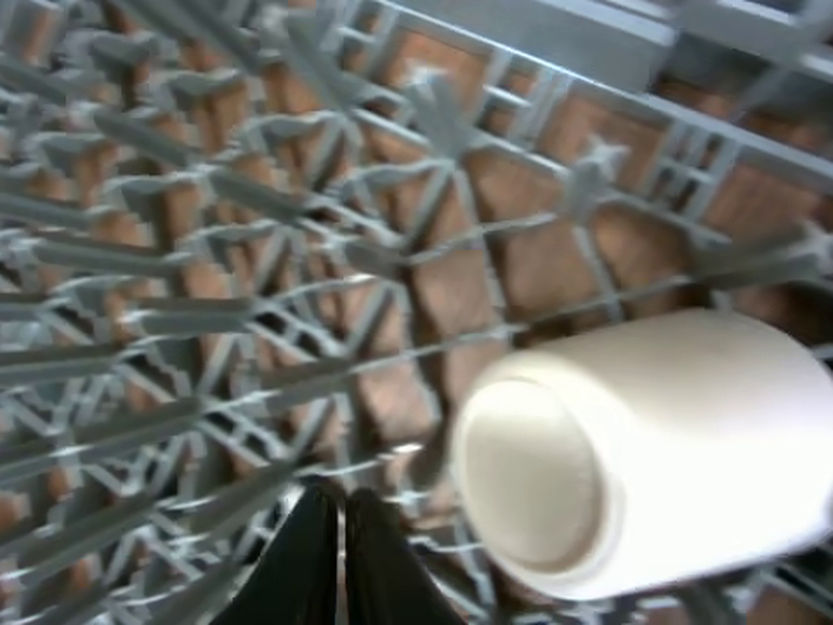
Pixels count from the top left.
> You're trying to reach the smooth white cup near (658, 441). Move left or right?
Right.
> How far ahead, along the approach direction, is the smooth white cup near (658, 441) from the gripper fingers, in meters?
0.033 meters.
